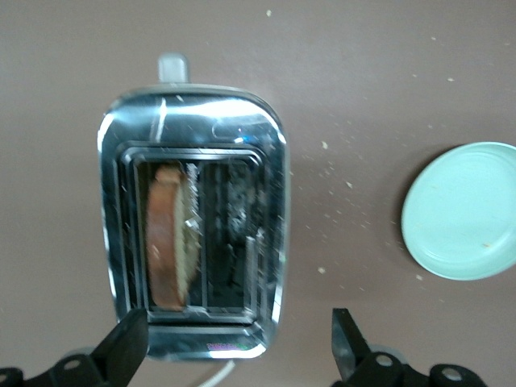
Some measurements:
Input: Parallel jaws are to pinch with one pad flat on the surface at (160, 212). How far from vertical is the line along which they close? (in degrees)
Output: 27
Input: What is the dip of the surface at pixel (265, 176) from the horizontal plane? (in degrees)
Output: 4
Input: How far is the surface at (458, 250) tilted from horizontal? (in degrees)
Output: 2
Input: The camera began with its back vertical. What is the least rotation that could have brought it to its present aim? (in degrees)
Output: 76
